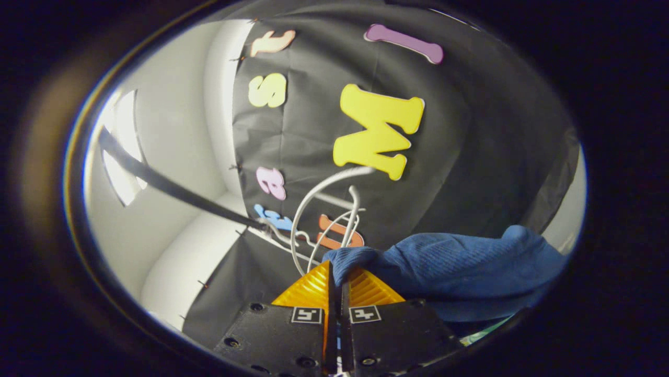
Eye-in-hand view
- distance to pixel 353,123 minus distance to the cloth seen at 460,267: 46.6 centimeters
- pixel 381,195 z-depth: 65.5 centimeters
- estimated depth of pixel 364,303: 7.6 centimeters
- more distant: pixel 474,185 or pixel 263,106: pixel 263,106
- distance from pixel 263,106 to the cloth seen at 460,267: 93.6 centimeters
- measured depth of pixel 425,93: 40.0 centimeters
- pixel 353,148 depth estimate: 60.7 centimeters
